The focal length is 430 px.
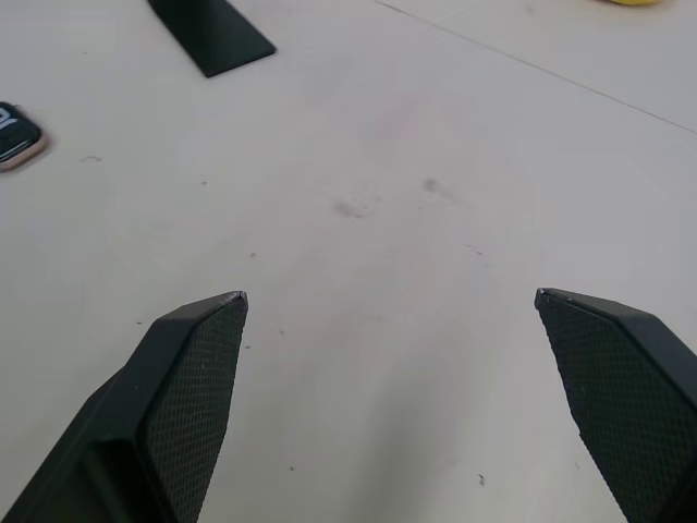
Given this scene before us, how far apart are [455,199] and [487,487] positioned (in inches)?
5.91

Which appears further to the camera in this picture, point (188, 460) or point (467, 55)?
point (467, 55)

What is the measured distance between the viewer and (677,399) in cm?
6.0

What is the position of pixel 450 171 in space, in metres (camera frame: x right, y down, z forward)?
(0.062, -0.054, 0.257)

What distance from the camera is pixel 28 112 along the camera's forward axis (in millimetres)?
260

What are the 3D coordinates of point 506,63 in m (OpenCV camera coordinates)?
(0.121, -0.149, 0.322)

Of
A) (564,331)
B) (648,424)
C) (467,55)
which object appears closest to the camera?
(648,424)

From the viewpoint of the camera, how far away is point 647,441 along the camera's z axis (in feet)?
0.213

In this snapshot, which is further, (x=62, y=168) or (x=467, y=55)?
(x=467, y=55)

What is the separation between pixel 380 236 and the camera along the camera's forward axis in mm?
226

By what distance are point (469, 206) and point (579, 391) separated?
0.170 metres

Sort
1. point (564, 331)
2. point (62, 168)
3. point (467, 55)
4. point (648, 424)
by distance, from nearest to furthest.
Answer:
1. point (648, 424)
2. point (564, 331)
3. point (62, 168)
4. point (467, 55)

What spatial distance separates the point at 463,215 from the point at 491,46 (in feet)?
0.580

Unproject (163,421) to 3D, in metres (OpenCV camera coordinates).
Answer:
(-0.026, 0.022, 0.060)

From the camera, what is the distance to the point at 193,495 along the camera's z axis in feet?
0.224

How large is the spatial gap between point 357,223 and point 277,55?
0.158m

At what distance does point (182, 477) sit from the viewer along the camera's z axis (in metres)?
0.065

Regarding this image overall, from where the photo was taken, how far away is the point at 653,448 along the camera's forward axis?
0.064 metres

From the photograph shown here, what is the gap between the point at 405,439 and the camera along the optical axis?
6.26 inches

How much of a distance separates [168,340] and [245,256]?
0.146m

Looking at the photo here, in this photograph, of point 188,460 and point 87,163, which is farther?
point 87,163

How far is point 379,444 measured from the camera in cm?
15.7

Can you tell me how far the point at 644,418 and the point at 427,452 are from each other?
0.339 ft
